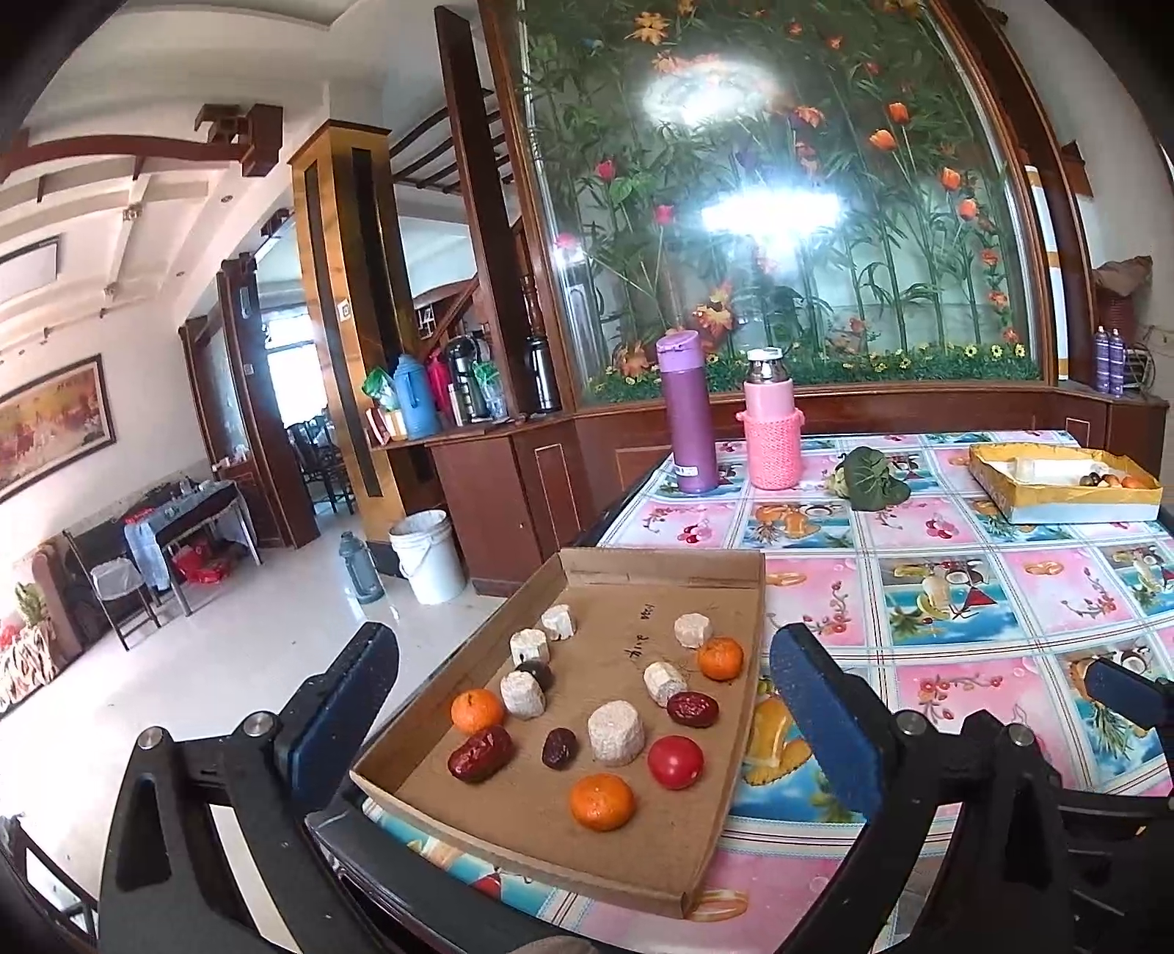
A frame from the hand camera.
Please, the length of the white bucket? approx. 0.451 meters
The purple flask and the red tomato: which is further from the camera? the purple flask
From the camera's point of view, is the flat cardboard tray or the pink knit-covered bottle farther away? the pink knit-covered bottle
